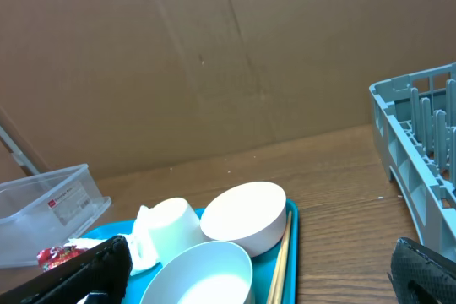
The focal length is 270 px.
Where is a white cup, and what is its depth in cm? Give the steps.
Pixel: (175, 232)
Edges: (152, 240), (195, 214)
Size in pixels = sqrt((195 - 152)^2 + (240 - 214)^2) = 50 px
True size: about 5.9 cm
Distance from the camera = focal length * true size / size in pixels = 270 * 5.9 / 50 = 31.9 cm
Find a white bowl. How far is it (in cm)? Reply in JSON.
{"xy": [242, 219], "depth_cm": 35.2}
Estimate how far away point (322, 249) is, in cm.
32.7
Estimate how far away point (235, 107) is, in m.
0.629
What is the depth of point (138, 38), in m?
0.594
